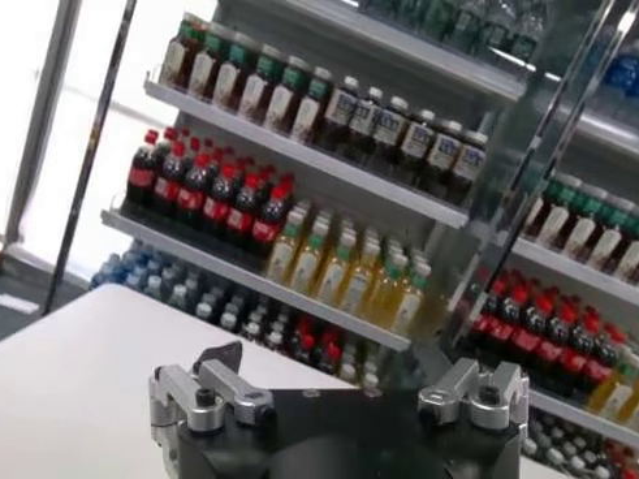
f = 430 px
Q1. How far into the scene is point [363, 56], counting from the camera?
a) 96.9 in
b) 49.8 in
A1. b) 49.8 in

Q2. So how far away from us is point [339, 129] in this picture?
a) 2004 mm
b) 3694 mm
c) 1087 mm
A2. c) 1087 mm

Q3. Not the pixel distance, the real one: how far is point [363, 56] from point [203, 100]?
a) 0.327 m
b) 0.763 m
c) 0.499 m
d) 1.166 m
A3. c) 0.499 m

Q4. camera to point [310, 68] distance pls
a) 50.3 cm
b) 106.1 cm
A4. b) 106.1 cm

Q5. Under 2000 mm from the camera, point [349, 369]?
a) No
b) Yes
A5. b) Yes

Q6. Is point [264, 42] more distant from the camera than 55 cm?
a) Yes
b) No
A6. a) Yes

